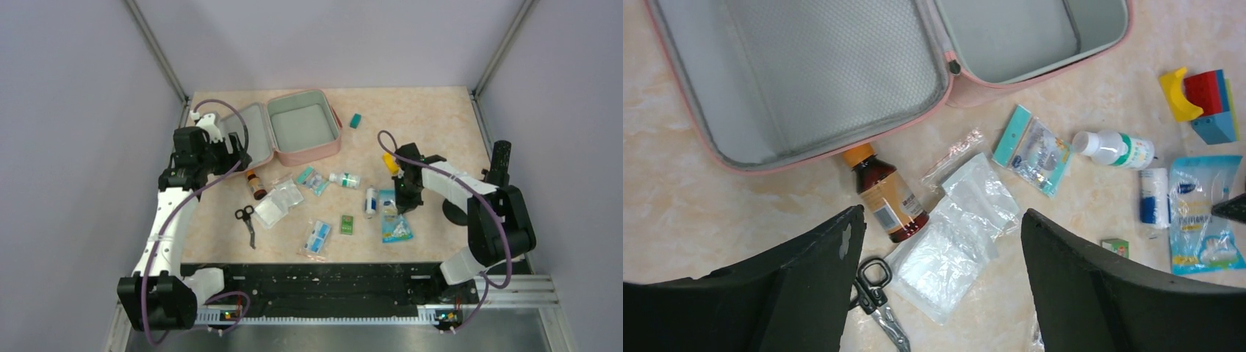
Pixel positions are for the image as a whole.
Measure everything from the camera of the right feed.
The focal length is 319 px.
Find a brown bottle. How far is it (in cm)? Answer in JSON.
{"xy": [883, 194], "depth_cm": 28.9}
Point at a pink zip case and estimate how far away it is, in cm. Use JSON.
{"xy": [975, 91], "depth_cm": 30.2}
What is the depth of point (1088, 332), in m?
0.080
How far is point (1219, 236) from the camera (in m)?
0.475
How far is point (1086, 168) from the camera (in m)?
0.422
